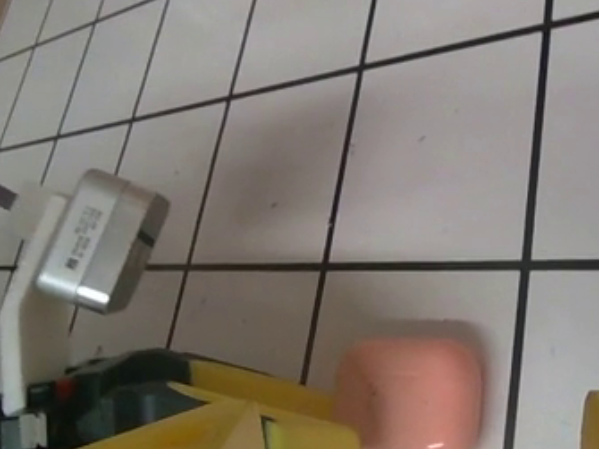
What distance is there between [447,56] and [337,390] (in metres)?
0.150

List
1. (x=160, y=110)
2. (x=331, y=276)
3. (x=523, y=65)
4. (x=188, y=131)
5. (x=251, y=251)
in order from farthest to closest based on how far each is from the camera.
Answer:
(x=160, y=110), (x=188, y=131), (x=251, y=251), (x=331, y=276), (x=523, y=65)

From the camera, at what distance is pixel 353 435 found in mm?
237

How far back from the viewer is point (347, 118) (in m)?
0.339

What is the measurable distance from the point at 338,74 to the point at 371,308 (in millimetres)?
126

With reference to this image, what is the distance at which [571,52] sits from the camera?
260 millimetres

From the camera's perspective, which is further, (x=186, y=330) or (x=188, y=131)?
(x=188, y=131)

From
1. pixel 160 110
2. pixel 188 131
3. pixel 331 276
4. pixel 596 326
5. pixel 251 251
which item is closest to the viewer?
pixel 596 326

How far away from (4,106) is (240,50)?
317mm

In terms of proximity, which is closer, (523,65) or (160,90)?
(523,65)

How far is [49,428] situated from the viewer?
0.214 m

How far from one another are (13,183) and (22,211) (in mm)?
375

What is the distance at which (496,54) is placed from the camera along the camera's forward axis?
287 mm

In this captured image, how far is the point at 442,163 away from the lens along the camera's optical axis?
0.951 feet

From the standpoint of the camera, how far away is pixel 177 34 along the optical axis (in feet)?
1.580

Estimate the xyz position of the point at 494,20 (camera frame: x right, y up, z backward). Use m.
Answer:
(0.084, 0.088, -0.293)

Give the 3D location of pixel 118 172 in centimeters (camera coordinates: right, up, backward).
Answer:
(-11.5, 3.4, -47.6)

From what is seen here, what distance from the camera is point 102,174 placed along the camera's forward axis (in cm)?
23.9

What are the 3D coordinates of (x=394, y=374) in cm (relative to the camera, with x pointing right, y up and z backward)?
(3.4, -5.3, -25.0)

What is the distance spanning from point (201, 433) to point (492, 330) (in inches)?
7.33

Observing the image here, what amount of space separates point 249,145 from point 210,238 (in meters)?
0.054

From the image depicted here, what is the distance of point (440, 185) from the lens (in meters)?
0.287

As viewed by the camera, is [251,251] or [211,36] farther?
[211,36]
